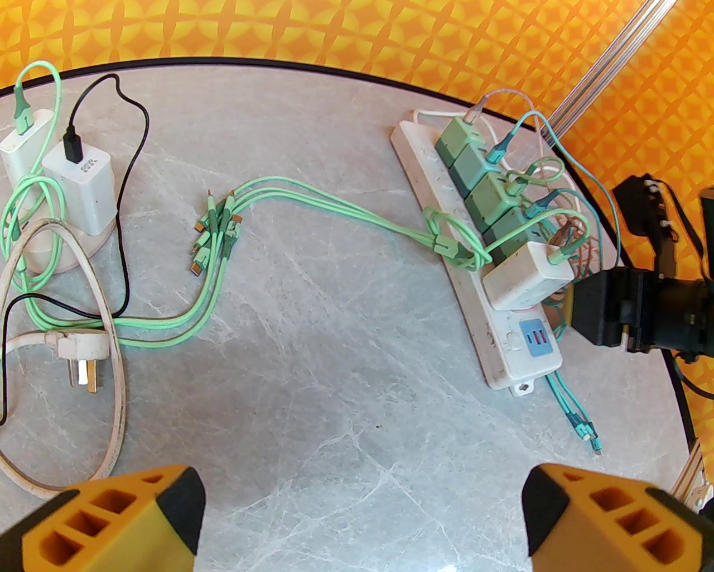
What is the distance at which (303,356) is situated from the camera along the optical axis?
0.804 ft

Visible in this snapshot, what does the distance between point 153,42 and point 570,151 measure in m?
0.798

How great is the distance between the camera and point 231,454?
19.8cm

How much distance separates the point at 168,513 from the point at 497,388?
0.267m

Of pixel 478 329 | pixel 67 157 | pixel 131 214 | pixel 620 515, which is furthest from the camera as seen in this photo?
pixel 478 329

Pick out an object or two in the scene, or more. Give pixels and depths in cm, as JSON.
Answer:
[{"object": "loose white three-pin plug", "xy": [81, 358], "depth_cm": 15.9}]

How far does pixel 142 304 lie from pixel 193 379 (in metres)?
0.062

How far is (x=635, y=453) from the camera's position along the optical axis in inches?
12.61

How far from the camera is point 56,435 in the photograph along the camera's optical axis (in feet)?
0.509

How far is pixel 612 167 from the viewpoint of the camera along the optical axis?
574 millimetres

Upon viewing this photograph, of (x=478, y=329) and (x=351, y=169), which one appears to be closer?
(x=478, y=329)

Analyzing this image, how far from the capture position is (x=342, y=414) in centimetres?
23.5

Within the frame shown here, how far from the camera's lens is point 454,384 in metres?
0.277

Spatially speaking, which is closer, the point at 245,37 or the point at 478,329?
the point at 478,329

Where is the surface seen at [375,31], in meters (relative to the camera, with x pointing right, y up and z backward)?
(0.031, 0.383, -0.427)

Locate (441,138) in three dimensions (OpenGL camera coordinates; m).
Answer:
(0.094, 0.170, -0.365)

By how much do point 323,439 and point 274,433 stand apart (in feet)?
0.102

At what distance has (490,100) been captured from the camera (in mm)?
591
